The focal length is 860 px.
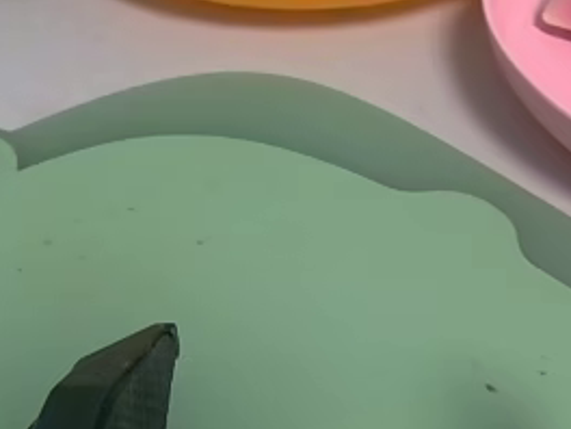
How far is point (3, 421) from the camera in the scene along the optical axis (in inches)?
7.22

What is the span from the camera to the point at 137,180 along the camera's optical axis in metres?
0.241

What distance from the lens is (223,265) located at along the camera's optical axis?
216mm

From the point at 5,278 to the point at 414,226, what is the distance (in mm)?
104

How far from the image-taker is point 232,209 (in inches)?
9.12

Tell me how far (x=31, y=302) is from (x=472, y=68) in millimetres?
160

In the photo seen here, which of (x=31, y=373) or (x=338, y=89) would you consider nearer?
(x=31, y=373)

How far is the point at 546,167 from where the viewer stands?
0.245 metres

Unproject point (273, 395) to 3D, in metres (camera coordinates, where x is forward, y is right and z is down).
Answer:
(0.186, -0.003, 0.040)

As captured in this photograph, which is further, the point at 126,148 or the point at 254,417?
the point at 126,148

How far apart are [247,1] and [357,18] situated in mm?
39

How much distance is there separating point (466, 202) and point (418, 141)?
0.031 meters

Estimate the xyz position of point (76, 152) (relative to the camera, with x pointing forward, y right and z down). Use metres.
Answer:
(0.250, -0.059, -0.017)

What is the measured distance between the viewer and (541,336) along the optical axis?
0.196 m

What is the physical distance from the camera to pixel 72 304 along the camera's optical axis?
0.208 m

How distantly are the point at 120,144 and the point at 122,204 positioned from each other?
2.6cm

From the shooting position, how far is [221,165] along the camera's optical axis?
245mm

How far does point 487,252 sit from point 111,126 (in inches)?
4.74

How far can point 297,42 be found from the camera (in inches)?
11.80

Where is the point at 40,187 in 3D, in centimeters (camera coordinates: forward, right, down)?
(24.0, -6.7, -0.7)
